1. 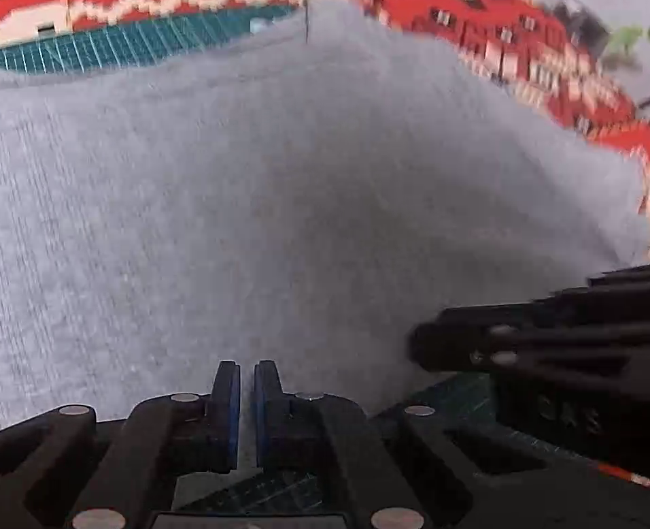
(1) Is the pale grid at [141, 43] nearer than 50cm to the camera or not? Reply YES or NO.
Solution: YES
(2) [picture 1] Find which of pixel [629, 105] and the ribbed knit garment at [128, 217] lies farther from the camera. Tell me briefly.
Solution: It would be pixel [629, 105].
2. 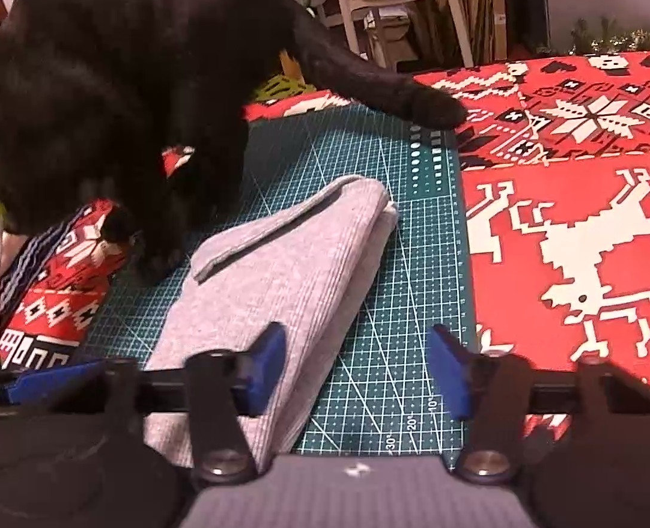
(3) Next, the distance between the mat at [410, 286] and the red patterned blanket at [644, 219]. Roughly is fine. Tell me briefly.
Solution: roughly 17cm
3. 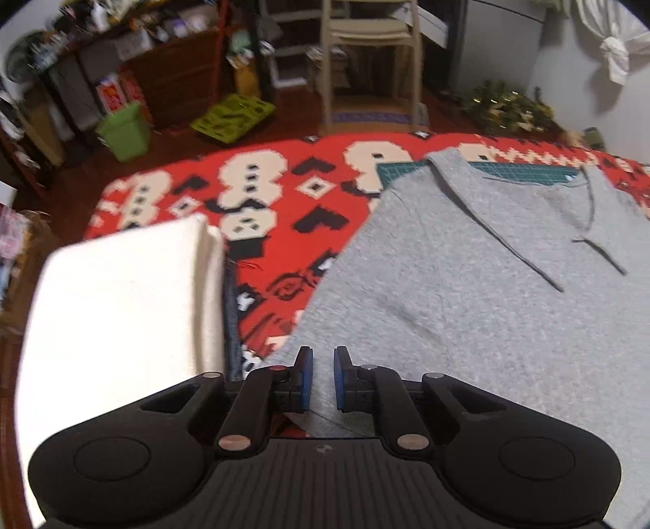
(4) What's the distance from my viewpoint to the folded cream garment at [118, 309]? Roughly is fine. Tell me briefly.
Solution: Its depth is about 13cm.
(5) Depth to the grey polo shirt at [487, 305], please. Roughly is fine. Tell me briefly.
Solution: It's roughly 20cm from the lens.
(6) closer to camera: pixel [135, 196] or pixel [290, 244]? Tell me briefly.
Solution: Pixel [290, 244] is nearer the lens.
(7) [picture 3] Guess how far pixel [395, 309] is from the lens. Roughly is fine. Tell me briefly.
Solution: 20cm from the camera.
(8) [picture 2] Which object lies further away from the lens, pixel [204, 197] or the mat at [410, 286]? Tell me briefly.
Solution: Pixel [204, 197] is further away.
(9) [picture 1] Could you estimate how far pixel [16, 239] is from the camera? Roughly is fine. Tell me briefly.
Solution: It's roughly 17cm from the lens.
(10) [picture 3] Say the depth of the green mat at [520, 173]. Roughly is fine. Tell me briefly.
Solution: About 28cm.
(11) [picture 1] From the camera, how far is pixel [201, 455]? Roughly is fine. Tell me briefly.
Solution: Looks like 9cm.
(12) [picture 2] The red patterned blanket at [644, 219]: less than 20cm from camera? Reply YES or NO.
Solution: NO
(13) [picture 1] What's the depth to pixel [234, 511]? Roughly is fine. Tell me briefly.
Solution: 15cm, roughly.
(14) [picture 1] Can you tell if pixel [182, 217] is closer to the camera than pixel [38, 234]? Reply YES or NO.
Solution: NO
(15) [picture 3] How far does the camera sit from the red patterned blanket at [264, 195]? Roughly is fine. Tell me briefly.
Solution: About 27cm.
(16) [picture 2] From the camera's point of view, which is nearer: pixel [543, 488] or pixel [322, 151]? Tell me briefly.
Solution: pixel [543, 488]
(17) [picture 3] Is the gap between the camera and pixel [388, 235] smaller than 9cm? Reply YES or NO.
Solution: NO
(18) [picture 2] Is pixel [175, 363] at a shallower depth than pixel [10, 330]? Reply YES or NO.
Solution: YES
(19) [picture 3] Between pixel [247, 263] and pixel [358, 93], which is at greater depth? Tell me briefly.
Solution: It would be pixel [358, 93].
